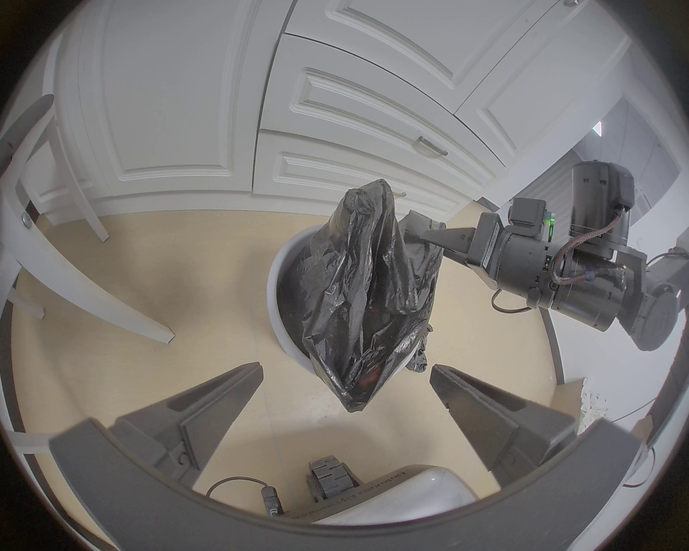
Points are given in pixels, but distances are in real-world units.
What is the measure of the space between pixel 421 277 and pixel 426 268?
0.015m

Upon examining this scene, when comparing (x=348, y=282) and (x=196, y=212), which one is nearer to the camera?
(x=348, y=282)

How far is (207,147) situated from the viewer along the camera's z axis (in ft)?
0.932

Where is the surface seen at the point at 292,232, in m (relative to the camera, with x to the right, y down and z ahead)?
(-0.152, -0.131, 0.536)

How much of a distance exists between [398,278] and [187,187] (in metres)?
0.522

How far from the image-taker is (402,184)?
0.522m

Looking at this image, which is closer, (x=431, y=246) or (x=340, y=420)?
(x=431, y=246)

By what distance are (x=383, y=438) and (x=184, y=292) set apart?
1.960 feet

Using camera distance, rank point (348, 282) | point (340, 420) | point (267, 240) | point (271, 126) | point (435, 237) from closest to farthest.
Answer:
1. point (348, 282)
2. point (435, 237)
3. point (271, 126)
4. point (340, 420)
5. point (267, 240)

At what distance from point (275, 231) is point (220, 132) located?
29.1 cm

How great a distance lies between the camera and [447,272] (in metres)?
0.781

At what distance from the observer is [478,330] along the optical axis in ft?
2.347

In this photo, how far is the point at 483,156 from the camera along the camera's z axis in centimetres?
42.3

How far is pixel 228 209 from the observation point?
0.465 metres

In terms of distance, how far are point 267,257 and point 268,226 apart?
105 mm

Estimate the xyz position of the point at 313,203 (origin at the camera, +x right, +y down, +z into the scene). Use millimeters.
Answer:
(-91, -220, 537)

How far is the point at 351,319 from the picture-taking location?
13.6 cm

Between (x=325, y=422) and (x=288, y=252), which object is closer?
(x=288, y=252)

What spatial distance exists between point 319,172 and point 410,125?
0.806 ft

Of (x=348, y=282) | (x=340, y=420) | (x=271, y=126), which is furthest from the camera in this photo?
(x=340, y=420)

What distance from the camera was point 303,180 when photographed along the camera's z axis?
1.457ft

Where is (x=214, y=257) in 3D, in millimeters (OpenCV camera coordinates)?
(-323, -48, 408)

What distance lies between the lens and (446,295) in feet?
2.317
